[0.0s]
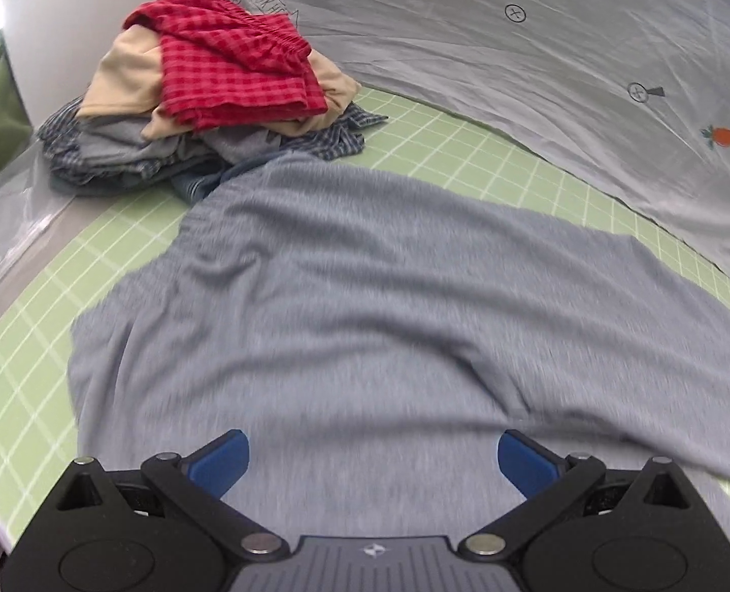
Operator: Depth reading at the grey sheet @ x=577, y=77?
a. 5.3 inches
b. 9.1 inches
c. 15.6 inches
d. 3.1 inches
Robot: c. 15.6 inches
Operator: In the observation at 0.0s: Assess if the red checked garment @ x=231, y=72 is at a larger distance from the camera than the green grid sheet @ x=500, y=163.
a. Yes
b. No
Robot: b. No
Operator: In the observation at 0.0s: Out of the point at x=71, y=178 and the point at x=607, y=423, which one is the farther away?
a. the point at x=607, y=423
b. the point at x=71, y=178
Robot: b. the point at x=71, y=178
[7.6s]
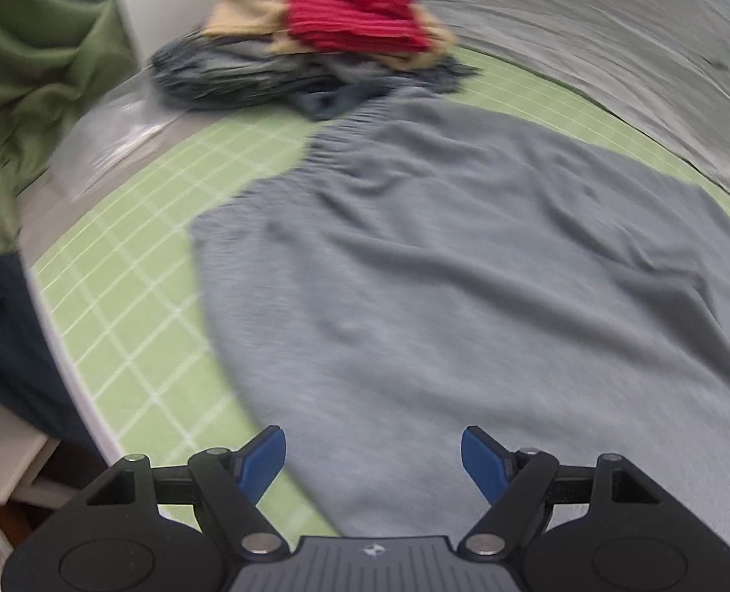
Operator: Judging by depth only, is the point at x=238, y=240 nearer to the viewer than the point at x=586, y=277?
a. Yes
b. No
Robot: b. No
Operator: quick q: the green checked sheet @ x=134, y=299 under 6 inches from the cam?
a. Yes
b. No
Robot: b. No
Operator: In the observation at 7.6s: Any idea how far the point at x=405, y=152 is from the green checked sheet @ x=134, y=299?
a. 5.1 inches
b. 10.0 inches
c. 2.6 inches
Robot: b. 10.0 inches
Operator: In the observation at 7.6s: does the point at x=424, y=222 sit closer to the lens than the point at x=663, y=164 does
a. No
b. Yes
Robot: b. Yes
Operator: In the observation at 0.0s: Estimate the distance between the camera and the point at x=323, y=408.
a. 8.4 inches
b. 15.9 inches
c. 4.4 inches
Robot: a. 8.4 inches
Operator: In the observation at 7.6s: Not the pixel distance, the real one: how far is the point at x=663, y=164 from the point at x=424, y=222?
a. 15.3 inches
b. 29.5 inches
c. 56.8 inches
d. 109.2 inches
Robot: a. 15.3 inches
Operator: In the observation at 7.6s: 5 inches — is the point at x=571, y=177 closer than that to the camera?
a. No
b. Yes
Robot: a. No
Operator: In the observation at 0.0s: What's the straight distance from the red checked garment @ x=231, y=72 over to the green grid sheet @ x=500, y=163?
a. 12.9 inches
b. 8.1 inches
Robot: a. 12.9 inches
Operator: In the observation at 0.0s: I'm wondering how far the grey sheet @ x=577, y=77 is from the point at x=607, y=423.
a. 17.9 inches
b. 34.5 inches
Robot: a. 17.9 inches
